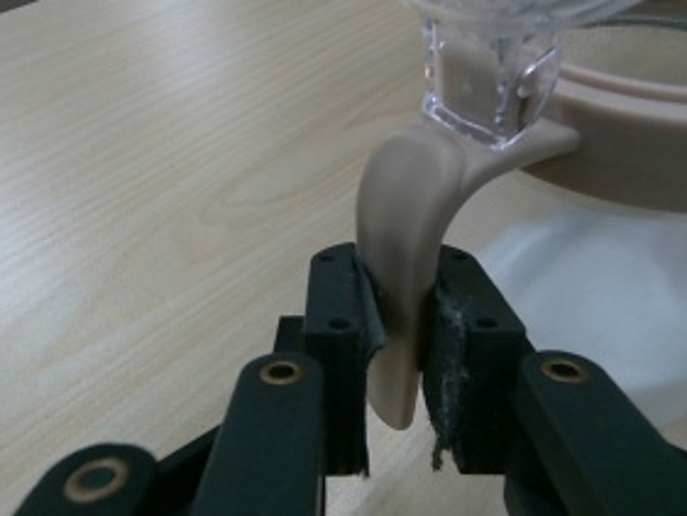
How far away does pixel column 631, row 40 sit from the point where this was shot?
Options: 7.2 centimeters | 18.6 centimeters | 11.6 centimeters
11.6 centimeters
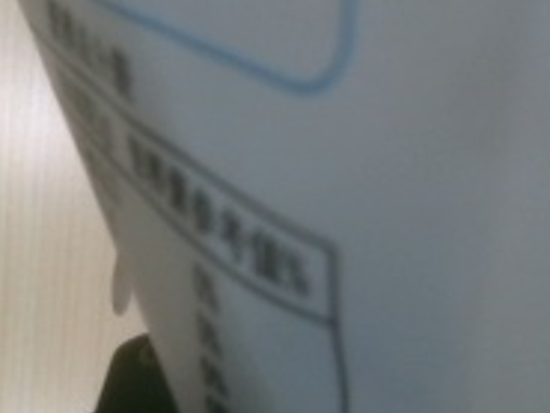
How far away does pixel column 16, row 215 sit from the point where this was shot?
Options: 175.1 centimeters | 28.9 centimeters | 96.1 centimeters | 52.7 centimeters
28.9 centimeters
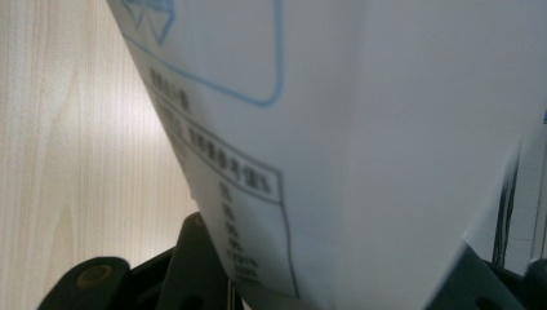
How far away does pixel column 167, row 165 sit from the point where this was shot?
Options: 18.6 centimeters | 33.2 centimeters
33.2 centimeters
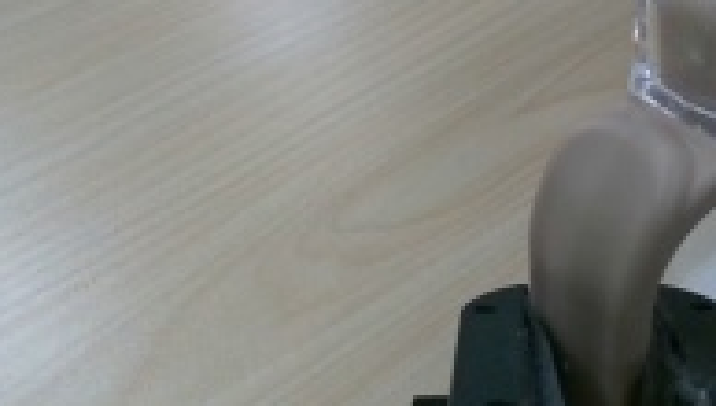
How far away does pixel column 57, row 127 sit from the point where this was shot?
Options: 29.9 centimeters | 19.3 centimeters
29.9 centimeters
